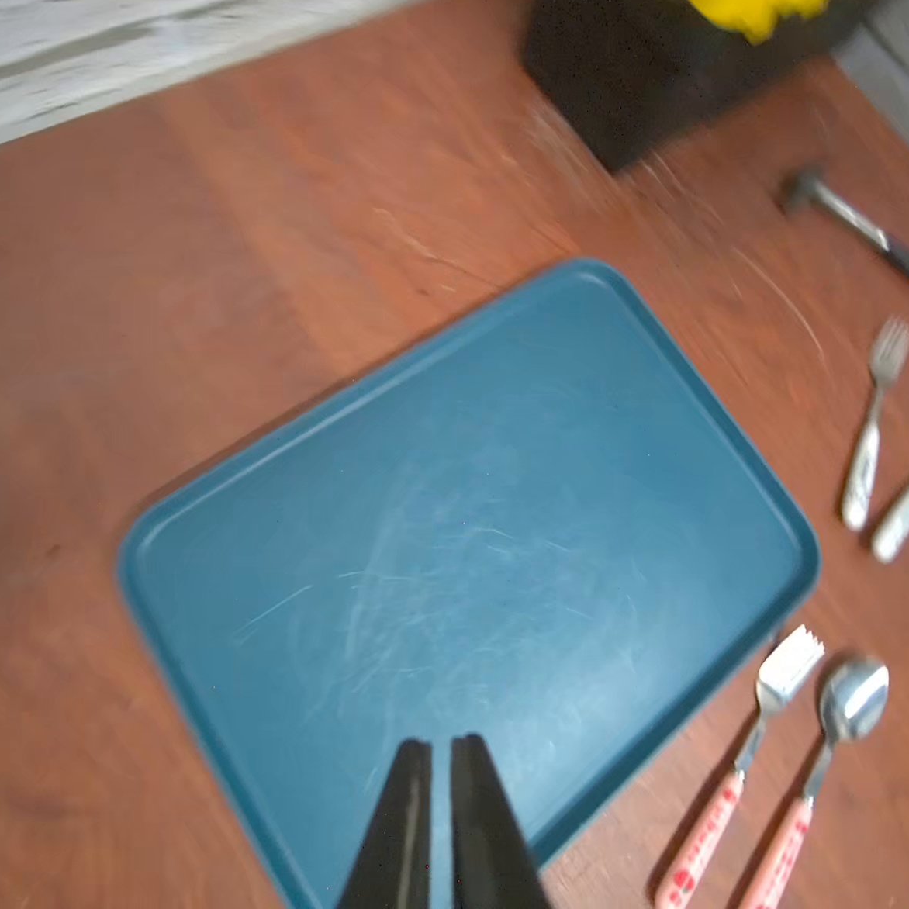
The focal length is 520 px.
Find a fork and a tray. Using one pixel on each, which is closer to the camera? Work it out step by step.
Fork: at (893, 341), depth ≈ 45.7 cm
Tray: at (516, 545), depth ≈ 33.8 cm
Comparison: 33.8 < 45.7
Closer: tray
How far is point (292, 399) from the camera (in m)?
0.341
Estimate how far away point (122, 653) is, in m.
0.284
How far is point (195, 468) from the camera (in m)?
0.318
